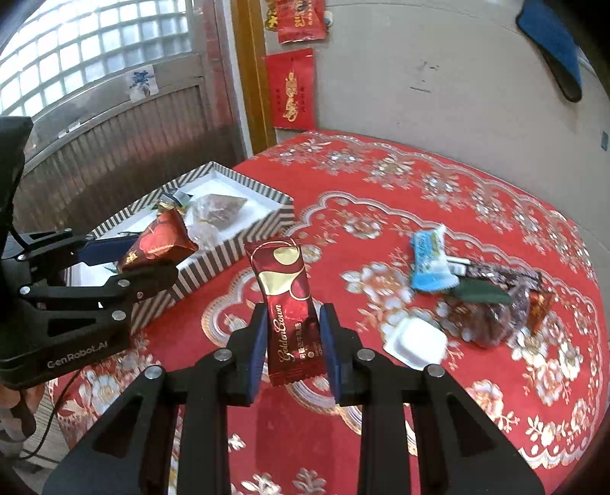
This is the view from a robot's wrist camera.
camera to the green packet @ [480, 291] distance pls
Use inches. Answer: Maybe 5.9 in.
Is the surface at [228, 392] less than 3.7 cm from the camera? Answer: Nope
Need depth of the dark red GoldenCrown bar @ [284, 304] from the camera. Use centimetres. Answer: Around 11.9 cm.
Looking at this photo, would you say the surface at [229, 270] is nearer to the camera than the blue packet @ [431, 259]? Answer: Nope
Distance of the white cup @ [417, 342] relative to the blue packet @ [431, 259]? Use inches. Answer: Close to 3.6 in.
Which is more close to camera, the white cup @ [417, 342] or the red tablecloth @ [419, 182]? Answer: Looks like the white cup.
